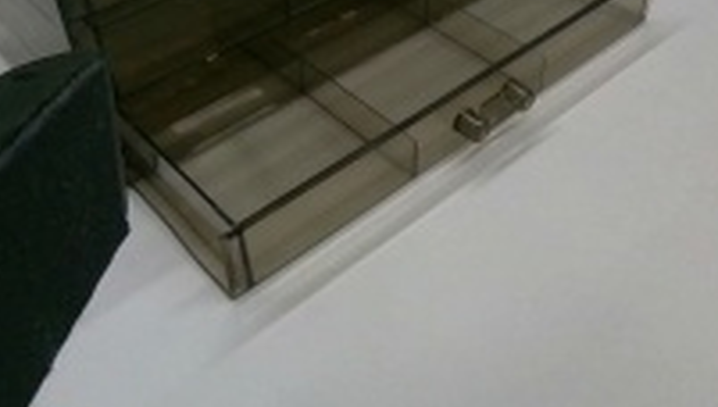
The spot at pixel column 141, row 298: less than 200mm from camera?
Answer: Nope
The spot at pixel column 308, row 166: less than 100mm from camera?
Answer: Nope
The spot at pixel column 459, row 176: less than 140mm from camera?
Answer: Nope
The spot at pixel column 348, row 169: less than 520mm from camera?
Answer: Yep
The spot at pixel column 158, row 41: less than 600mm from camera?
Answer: Yep
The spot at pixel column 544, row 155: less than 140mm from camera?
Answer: Nope
